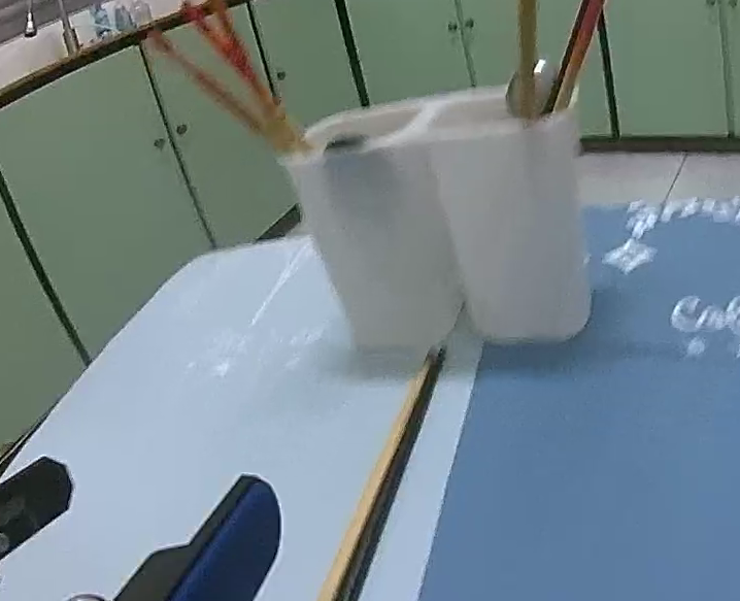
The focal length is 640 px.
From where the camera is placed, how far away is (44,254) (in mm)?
1408

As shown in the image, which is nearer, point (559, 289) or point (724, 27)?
point (559, 289)

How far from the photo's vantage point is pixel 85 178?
1.458 m

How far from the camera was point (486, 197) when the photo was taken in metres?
0.288

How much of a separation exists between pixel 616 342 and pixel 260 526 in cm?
24.6

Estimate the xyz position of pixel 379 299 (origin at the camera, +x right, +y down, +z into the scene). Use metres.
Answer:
(0.005, -0.001, 0.348)

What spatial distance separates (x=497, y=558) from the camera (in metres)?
0.222

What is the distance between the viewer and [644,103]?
5.582 feet

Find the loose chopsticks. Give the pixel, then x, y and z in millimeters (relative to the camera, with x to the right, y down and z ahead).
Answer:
(359, 564), at (-8, 104, 237)

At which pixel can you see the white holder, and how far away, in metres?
(460, 222), 0.304 metres

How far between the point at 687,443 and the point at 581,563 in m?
0.072

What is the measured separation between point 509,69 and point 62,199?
1386 mm

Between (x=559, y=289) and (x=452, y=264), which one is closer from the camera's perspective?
(x=559, y=289)

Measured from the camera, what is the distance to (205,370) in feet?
1.343

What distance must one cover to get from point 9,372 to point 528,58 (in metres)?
1.490

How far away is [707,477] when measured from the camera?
0.216 metres

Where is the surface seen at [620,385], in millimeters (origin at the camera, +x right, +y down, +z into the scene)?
(116, 40, 278)

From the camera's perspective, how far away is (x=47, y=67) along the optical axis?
4.395 ft

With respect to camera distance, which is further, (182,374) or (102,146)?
(102,146)
